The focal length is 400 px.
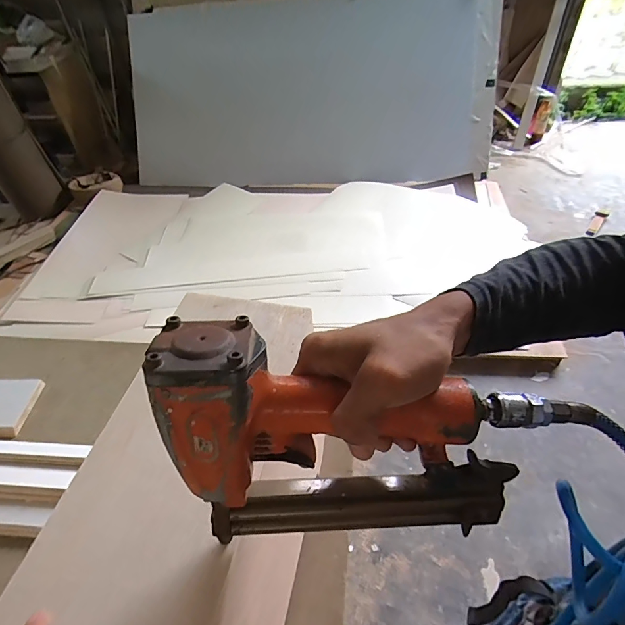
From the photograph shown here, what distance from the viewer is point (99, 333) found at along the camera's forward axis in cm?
184.1

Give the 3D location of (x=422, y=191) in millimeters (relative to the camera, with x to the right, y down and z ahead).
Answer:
(630, -698, 2303)

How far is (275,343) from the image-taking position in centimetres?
42.7

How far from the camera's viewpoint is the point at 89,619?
0.283 m

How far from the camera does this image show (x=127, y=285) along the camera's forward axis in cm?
211.2

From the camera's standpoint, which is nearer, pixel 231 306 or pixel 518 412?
pixel 518 412

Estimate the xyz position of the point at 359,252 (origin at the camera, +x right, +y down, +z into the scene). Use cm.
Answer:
(24.3, -31.1, 206.8)

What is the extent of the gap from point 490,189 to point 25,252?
8.890 feet

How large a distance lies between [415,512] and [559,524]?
1.297 metres

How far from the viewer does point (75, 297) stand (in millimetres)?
1989

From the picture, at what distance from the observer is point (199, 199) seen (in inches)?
97.82

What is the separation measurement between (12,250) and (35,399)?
2067 millimetres

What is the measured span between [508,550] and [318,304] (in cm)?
115.0

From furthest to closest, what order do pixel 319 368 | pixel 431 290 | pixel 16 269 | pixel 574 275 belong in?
1. pixel 16 269
2. pixel 431 290
3. pixel 574 275
4. pixel 319 368

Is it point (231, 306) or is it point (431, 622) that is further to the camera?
point (431, 622)

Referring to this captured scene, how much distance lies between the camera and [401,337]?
0.789 ft

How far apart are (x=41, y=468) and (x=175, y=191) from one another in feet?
7.142

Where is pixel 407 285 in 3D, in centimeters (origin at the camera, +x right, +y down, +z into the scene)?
(46.1, -13.2, 194.4)

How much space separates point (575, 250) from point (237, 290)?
176.5 centimetres

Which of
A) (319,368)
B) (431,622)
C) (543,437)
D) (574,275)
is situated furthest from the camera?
(543,437)

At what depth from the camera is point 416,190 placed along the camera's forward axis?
91.17 inches

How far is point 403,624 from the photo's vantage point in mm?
1118
